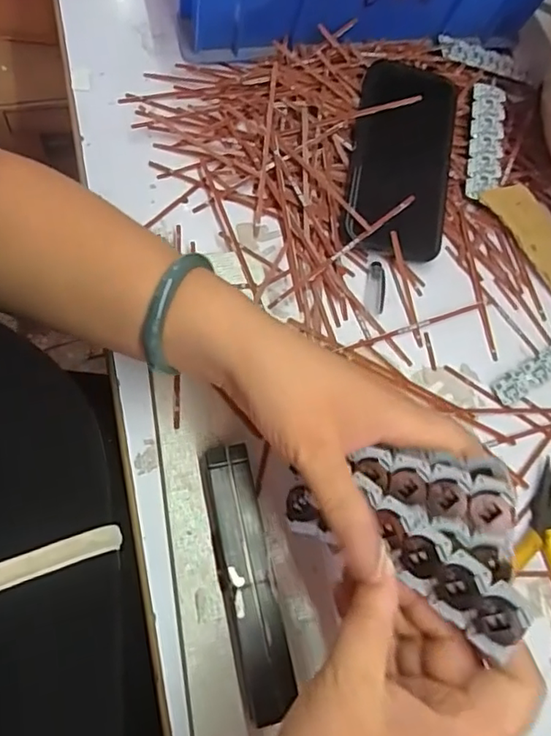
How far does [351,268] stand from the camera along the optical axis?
1.420 feet

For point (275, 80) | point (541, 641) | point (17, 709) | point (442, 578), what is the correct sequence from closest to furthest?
point (442, 578) → point (17, 709) → point (541, 641) → point (275, 80)

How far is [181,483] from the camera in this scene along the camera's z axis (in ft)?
1.170

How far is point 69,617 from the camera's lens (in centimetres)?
37.1

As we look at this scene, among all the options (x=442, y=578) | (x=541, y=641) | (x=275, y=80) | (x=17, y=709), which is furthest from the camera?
(x=275, y=80)

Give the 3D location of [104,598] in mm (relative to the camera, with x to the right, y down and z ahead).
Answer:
(-112, 144, 376)

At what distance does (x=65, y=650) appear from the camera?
365 mm

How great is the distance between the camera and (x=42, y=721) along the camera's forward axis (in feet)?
1.153

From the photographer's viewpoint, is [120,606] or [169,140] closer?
[120,606]

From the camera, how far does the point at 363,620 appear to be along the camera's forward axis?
0.263 metres

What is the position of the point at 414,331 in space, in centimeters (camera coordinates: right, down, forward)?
(10.3, -3.2, 43.2)

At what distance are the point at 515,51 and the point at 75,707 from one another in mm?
652

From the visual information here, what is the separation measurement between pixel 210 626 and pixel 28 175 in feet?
0.923

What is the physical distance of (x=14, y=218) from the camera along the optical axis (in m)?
0.294

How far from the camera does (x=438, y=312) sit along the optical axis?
0.444 m

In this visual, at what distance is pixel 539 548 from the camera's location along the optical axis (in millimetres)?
401

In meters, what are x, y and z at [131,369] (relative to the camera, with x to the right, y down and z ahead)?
(-0.098, -0.002, 0.374)

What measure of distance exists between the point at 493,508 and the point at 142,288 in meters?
0.201

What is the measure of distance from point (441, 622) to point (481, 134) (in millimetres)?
384

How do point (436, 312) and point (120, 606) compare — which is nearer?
point (120, 606)

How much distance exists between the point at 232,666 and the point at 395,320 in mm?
249

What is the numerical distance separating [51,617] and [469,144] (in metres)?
0.476
